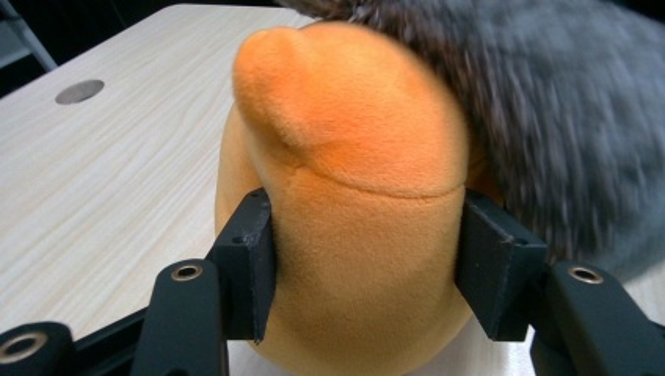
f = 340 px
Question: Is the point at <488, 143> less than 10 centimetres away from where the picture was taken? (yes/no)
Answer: Yes.

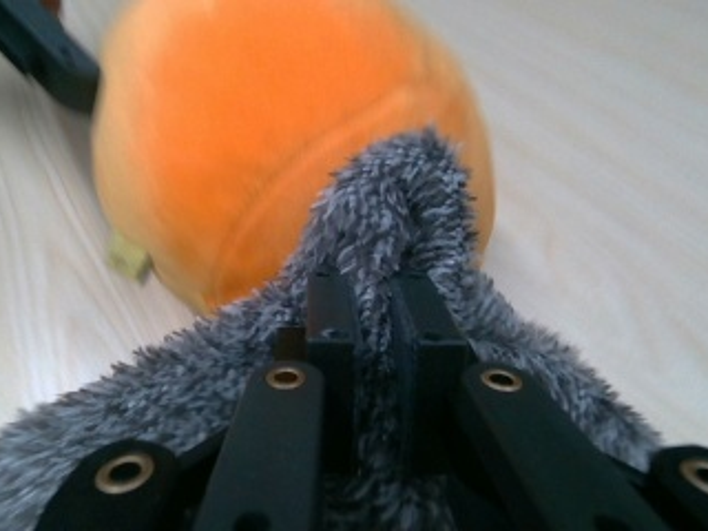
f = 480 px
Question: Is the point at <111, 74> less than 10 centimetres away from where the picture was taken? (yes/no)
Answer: No.

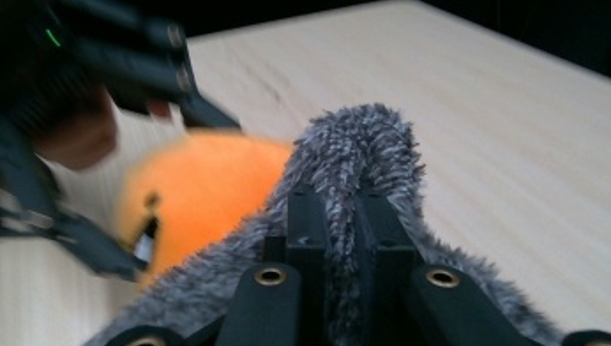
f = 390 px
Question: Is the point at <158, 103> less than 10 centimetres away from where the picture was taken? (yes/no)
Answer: No.

